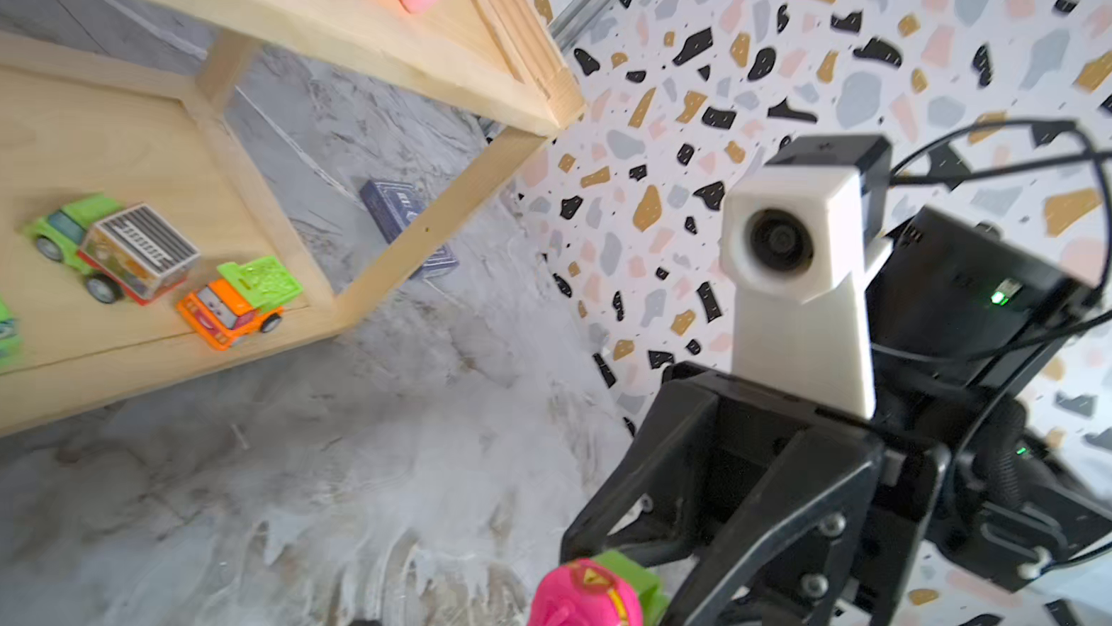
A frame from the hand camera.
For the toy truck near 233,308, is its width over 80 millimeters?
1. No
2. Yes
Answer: 1
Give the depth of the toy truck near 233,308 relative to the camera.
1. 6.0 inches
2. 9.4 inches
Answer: 2
